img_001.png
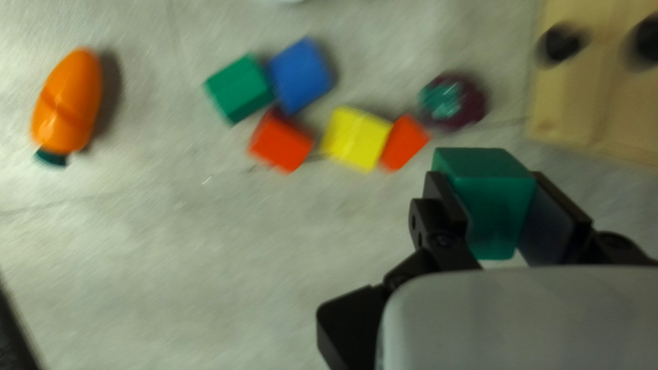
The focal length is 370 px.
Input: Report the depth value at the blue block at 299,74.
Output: 273 millimetres
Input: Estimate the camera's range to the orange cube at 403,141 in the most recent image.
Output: 310 millimetres
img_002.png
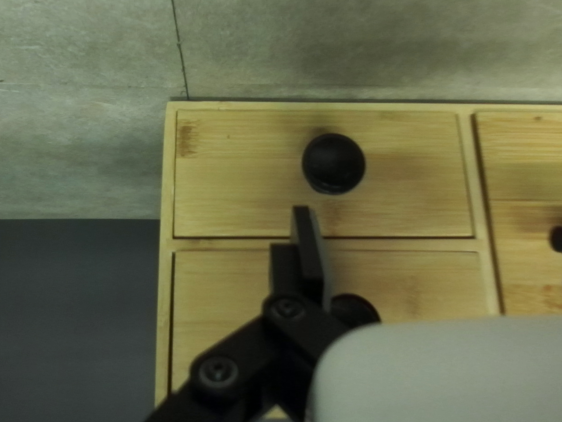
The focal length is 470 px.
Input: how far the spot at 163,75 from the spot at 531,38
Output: 171 millimetres
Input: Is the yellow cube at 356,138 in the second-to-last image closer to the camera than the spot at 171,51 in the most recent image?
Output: nope
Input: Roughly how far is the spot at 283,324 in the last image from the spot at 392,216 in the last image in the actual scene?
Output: 152 millimetres
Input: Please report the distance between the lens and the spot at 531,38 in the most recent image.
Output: 219 millimetres
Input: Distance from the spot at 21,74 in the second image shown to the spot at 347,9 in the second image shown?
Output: 161 millimetres
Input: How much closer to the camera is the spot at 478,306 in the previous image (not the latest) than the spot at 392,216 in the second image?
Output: 168 millimetres
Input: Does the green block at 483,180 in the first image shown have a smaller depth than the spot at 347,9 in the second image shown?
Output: yep
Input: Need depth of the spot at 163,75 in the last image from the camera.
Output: 231 millimetres
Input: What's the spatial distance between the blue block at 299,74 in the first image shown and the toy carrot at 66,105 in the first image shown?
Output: 159 millimetres
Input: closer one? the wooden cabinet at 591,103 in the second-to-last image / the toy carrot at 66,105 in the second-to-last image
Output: the toy carrot
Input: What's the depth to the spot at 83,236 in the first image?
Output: 304 millimetres
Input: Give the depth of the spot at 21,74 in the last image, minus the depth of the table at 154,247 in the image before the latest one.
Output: -97 millimetres
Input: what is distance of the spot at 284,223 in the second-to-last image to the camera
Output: 346 millimetres
